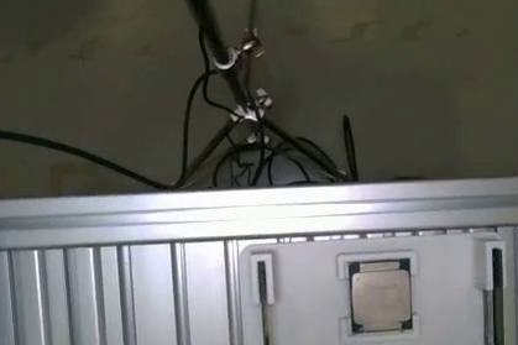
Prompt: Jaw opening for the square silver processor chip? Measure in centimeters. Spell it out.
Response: four centimetres

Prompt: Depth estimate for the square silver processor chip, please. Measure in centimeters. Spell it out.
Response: thirty-five centimetres

